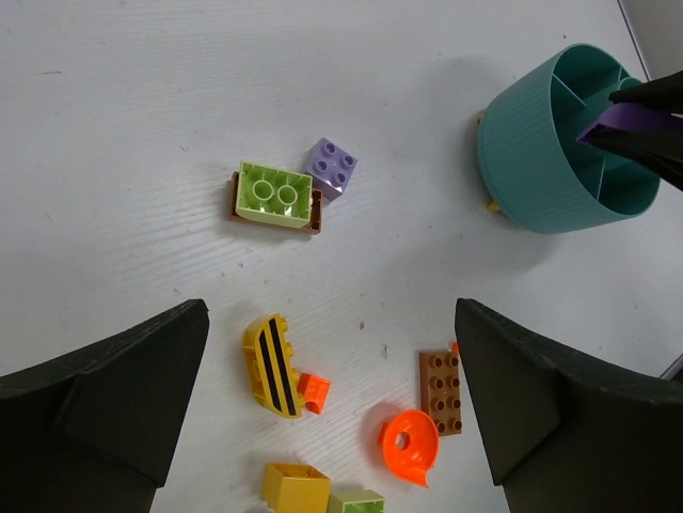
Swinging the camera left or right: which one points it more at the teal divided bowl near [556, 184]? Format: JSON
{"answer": "right"}
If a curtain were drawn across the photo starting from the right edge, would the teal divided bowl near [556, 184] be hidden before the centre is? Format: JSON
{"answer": "yes"}
